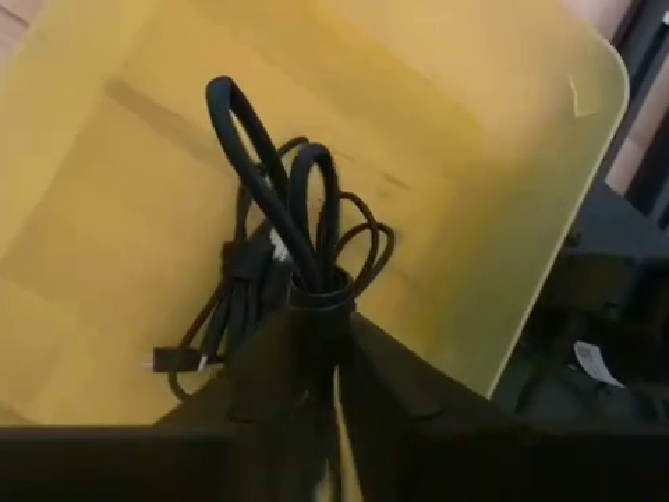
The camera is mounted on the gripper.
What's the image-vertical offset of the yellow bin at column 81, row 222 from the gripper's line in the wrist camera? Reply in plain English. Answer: 0.1 cm up in the tool frame.
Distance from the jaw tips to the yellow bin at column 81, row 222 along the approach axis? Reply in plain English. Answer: It's 8.9 cm.
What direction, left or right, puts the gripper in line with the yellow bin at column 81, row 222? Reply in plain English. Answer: Left.
